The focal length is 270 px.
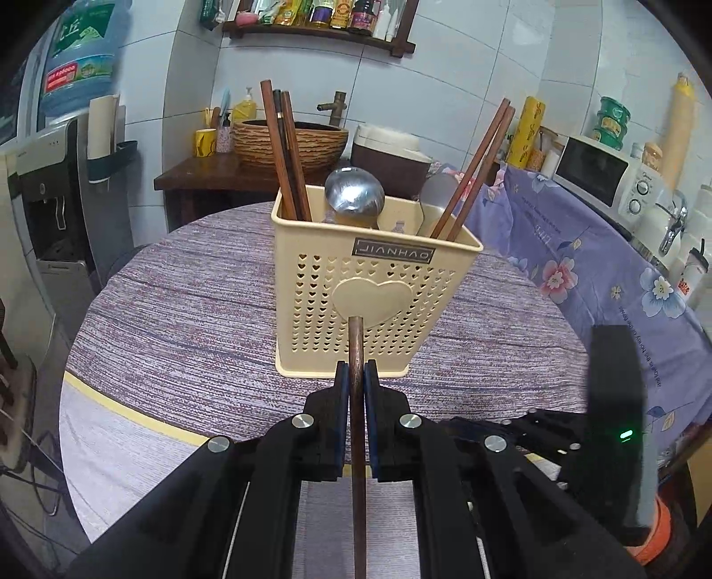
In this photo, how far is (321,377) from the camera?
0.247 metres

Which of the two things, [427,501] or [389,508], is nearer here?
[427,501]

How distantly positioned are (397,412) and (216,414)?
0.589ft

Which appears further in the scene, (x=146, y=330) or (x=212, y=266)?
(x=212, y=266)

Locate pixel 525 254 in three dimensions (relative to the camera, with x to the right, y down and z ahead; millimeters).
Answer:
(611, -160, 843)

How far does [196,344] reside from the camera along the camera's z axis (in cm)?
23.9

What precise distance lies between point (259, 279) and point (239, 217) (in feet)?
0.637

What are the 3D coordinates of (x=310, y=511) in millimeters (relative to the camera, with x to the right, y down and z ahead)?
(-33, 154, 151)

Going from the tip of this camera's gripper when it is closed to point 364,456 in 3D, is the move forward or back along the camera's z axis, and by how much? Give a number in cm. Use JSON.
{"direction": "back", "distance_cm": 2.5}

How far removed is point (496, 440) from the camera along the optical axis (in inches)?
2.54

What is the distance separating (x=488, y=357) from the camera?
0.312 meters

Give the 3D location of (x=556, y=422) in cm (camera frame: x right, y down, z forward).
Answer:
(14.2, 8.8, 14.1)

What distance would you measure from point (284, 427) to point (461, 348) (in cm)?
28.4

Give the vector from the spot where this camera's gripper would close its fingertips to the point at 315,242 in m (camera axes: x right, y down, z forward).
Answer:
(-0.023, -0.067, 0.022)

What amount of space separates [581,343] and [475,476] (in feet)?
1.657

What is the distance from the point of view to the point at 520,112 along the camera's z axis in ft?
3.089

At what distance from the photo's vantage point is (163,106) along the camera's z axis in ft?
1.617

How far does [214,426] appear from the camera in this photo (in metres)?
0.184

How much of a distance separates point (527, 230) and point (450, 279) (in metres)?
0.899

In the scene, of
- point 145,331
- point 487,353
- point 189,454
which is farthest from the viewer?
point 487,353

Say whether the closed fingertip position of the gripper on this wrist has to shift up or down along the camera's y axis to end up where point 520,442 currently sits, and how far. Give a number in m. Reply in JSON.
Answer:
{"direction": "down", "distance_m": 0.069}

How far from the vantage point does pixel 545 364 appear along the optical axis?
0.317m

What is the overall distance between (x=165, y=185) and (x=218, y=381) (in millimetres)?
708

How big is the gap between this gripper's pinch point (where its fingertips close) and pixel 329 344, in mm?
95

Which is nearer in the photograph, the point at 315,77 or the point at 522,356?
the point at 522,356

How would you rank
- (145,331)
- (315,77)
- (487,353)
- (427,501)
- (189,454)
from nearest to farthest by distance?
(427,501) < (189,454) < (145,331) < (487,353) < (315,77)

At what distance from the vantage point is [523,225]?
86.6 centimetres
